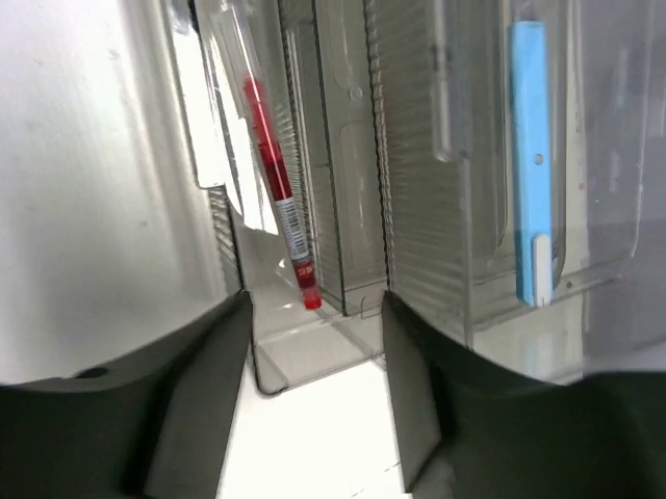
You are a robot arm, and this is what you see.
Give me the depth of the surface at <543, 454>. Give it in centimetres. approx. 4.4 centimeters
Which is further into the scene, the surface at <67, 295> or the surface at <531, 190>? the surface at <67, 295>
For this image, determine the depth of the surface at <157, 278>. Give it in centimetres. approx. 23.9 centimeters
Find the real distance, not the image one, between the surface at <381, 467> and the surface at <65, 227>. Give it in centimetres. approx. 28.7 centimeters
So how far away from us is the surface at <381, 467> in this picture in centimetres? approx. 33.1 centimeters
